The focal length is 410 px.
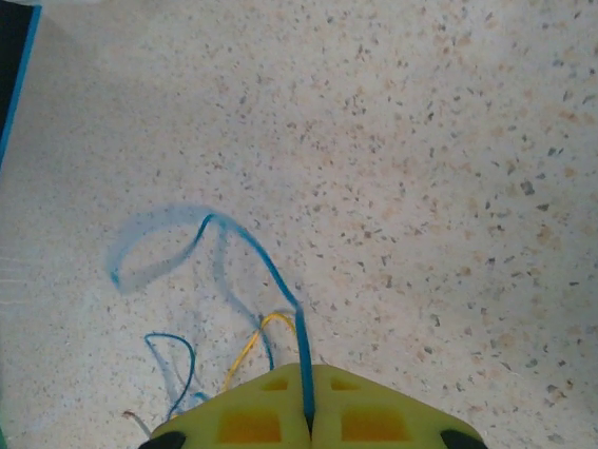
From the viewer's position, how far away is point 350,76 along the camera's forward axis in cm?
18.1

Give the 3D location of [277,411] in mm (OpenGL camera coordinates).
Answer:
(-4, -33, -71)

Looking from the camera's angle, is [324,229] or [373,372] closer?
[373,372]

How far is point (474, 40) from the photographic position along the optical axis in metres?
0.15

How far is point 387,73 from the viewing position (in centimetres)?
16.8

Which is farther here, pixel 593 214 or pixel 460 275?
pixel 460 275

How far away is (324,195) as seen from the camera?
180 millimetres

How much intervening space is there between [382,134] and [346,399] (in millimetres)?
117

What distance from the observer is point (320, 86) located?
192 mm

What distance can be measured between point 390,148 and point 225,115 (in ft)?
0.37

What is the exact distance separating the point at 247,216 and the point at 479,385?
0.13 m

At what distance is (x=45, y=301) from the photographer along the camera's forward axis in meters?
0.37

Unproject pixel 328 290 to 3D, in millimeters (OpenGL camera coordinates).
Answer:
(12, -27, -171)

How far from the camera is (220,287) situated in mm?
216

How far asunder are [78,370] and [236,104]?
0.23 meters

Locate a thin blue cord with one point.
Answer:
(302, 357)

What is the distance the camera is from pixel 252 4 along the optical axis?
0.24 m

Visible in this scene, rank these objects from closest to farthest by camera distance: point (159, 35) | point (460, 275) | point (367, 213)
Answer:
point (460, 275) → point (367, 213) → point (159, 35)
